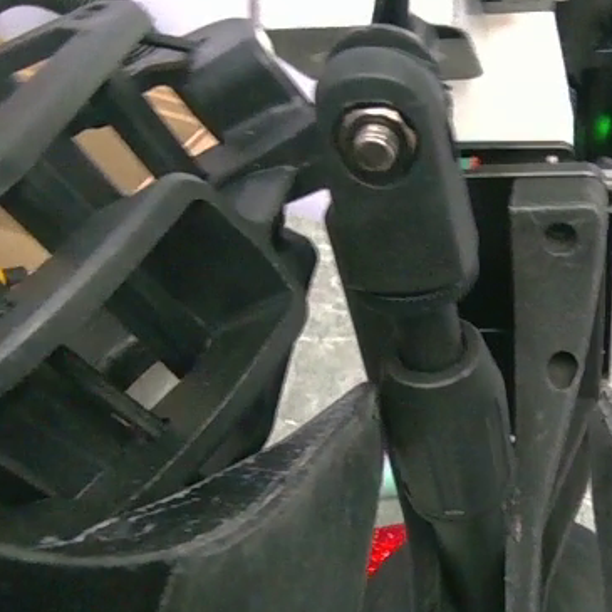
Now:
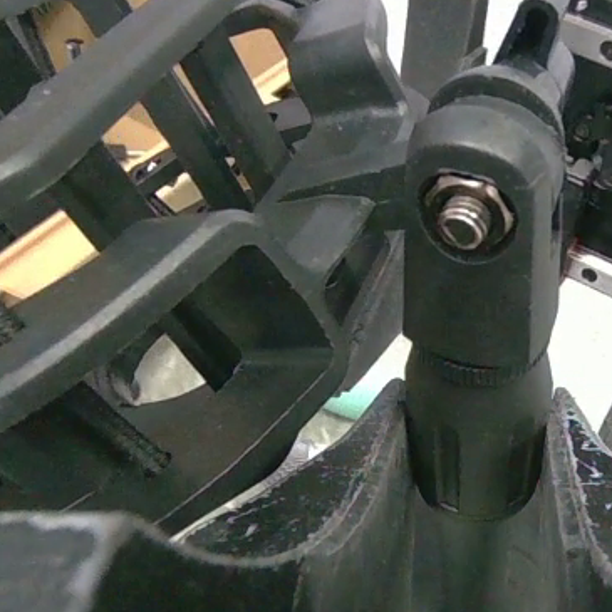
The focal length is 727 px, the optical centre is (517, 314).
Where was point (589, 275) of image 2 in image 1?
hidden
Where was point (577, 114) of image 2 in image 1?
hidden
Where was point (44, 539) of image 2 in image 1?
on the gripper
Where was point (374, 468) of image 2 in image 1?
on the gripper
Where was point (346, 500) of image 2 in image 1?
on the gripper
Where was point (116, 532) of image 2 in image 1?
on the gripper
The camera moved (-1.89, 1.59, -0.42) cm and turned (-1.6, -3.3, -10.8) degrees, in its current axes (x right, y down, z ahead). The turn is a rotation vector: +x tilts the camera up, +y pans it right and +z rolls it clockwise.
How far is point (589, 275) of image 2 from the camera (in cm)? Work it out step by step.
Same point in image 1: hidden, so can't triangulate
Estimated depth ~ 26.0 cm
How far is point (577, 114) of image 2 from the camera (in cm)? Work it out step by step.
Same point in image 1: hidden, so can't triangulate
Estimated depth ~ 23.0 cm
